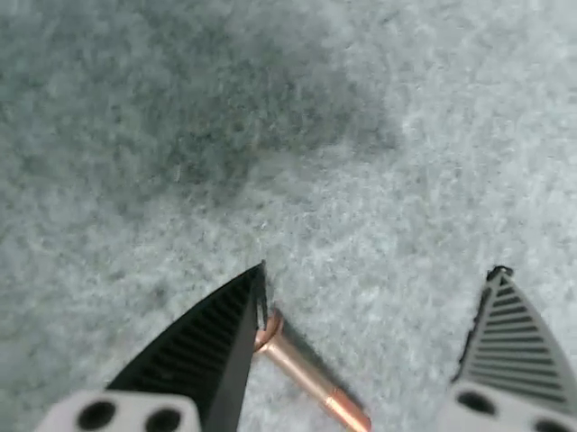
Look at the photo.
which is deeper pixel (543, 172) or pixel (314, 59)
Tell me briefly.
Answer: For pixel (543, 172) versus pixel (314, 59), the deeper object is pixel (543, 172).
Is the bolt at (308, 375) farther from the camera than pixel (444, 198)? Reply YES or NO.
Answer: NO
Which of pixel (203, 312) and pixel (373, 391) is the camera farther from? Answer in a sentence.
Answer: Ranking pixel (203, 312) and pixel (373, 391) by depth, the farther comes out as pixel (373, 391).
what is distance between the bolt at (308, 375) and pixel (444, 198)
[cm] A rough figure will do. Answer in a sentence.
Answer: The estimated distance from pixel (444, 198) to the bolt at (308, 375) is 10 centimetres.
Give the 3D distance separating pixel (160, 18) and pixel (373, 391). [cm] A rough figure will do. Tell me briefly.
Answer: Going straight from pixel (160, 18) to pixel (373, 391) covers 17 centimetres.
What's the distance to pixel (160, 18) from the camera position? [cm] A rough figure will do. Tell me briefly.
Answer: The camera's distance to pixel (160, 18) comes out to 14 centimetres.
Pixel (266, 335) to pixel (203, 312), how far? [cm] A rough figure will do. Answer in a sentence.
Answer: Taking depth into account, pixel (266, 335) and pixel (203, 312) are 4 centimetres apart.
